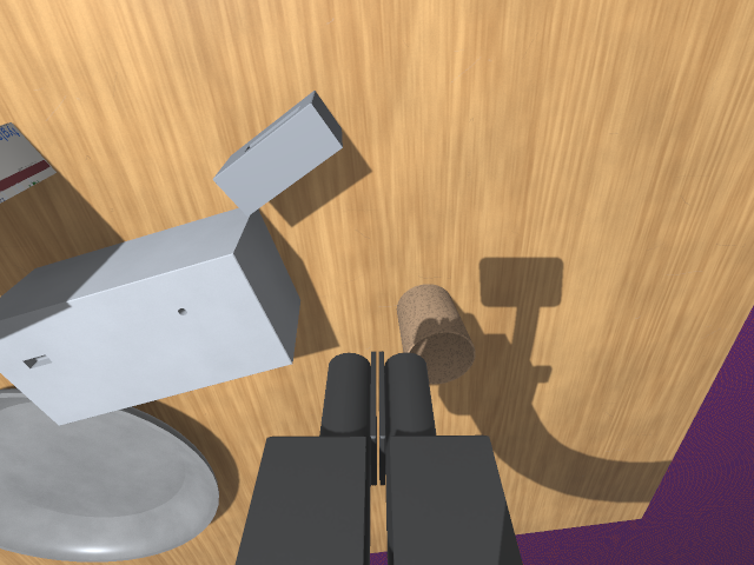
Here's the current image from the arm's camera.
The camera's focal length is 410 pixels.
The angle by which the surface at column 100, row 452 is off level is 0 deg.
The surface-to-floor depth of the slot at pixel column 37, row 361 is 0.6cm.
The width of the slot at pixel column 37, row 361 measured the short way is 0.6cm.
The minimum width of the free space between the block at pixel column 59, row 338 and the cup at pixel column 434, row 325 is 7.1cm.
